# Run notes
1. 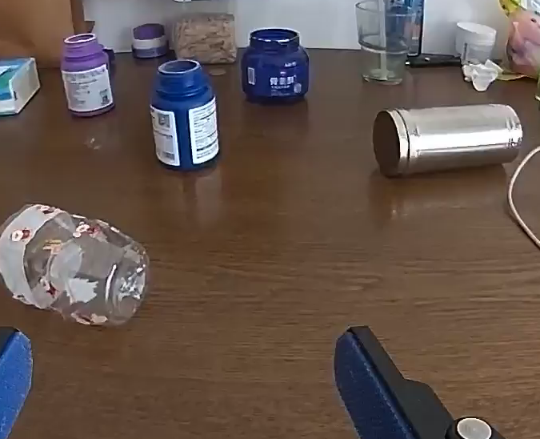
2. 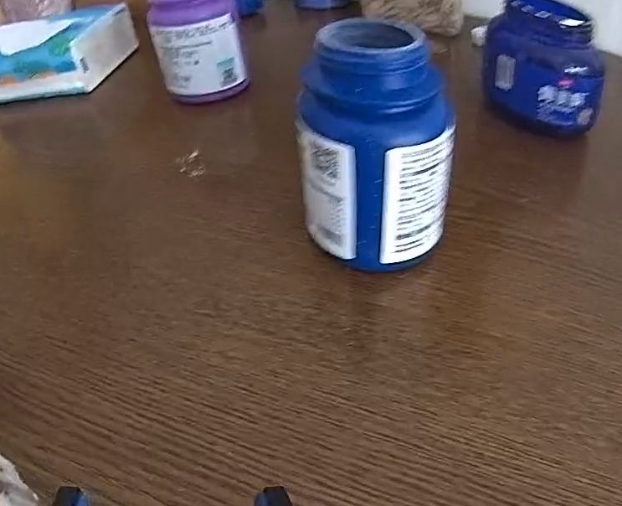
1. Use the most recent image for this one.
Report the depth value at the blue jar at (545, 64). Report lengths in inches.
The depth is 11.2 in.
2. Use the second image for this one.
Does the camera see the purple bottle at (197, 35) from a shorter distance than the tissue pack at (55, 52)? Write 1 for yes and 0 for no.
1
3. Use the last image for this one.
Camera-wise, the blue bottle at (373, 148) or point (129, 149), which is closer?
The blue bottle at (373, 148), by the look of it.
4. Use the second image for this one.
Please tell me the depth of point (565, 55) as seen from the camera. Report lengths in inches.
The depth is 10.9 in.
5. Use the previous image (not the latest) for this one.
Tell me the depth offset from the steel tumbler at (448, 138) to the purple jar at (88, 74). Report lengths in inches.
The gap is 4.6 in.
